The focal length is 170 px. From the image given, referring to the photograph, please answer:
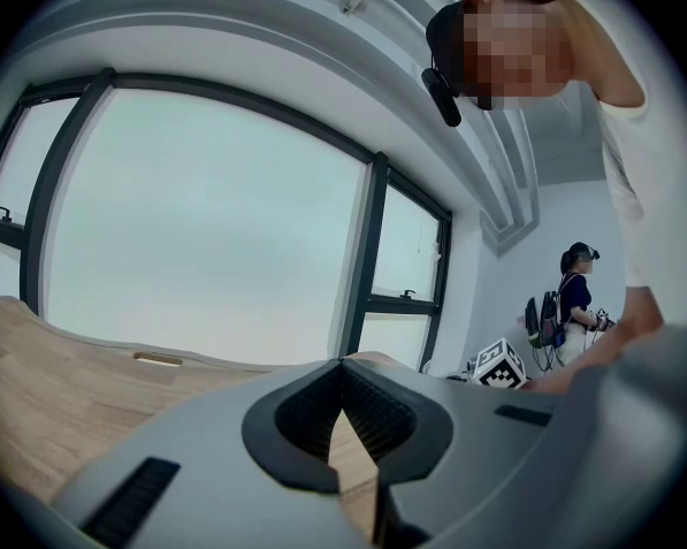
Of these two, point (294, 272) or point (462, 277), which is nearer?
point (294, 272)

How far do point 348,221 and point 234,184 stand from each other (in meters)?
0.600

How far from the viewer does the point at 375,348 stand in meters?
1.099

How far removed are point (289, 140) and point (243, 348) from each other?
40.64 inches

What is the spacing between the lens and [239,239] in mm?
657

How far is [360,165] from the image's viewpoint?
0.975m

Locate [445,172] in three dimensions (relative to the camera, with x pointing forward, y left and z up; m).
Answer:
(0.943, -0.668, 0.662)

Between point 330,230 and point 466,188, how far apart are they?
106.0 cm

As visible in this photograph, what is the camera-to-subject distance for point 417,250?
1270mm

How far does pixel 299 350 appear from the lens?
834mm

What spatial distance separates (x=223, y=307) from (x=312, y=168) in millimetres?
793

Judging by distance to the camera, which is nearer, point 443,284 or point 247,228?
point 247,228

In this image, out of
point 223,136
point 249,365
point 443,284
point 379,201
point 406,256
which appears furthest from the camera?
point 443,284

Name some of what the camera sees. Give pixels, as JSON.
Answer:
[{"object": "person", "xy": [575, 292]}]

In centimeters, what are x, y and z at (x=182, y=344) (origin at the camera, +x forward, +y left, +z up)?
(53.5, 67.0, -29.7)

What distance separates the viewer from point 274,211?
0.728m

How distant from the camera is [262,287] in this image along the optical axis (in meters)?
0.724

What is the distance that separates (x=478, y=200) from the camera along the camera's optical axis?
1.176m
